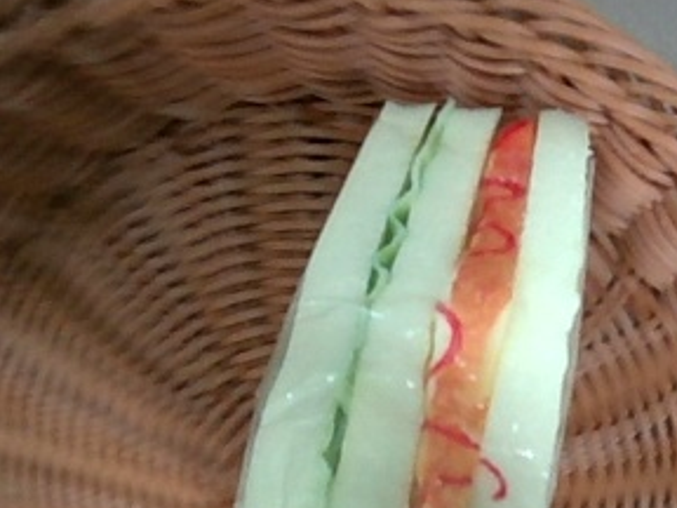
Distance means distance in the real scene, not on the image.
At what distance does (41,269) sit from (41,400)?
0.037 m

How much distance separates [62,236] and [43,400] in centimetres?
4.7

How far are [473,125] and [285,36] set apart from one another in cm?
5.4

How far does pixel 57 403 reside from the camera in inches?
10.55

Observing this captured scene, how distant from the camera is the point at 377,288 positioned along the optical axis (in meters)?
0.156

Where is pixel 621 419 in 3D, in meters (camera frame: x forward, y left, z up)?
(0.236, -0.076, -0.045)

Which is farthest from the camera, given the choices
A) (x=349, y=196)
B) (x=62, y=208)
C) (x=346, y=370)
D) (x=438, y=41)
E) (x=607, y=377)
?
(x=62, y=208)

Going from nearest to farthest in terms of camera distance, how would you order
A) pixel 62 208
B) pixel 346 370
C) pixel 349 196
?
pixel 346 370 → pixel 349 196 → pixel 62 208

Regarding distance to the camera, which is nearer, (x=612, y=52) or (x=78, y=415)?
(x=612, y=52)

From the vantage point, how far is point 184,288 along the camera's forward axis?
25.7 centimetres

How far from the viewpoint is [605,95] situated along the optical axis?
7.37 inches

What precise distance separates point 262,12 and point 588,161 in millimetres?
79

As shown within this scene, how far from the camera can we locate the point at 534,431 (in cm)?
14.4

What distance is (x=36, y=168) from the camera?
25.0 centimetres

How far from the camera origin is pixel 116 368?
26.3cm

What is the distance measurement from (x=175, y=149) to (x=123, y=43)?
0.039 meters

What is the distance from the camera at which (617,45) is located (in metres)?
0.186

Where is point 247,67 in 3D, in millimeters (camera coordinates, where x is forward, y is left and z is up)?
(227, 21, 45)

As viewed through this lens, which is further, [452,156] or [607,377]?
[607,377]

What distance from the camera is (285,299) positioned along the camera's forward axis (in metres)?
0.252

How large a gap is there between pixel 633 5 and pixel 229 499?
17.6 cm

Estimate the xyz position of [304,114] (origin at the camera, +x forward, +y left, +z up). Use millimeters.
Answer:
(243, 8, 36)

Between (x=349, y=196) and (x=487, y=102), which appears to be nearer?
(x=349, y=196)
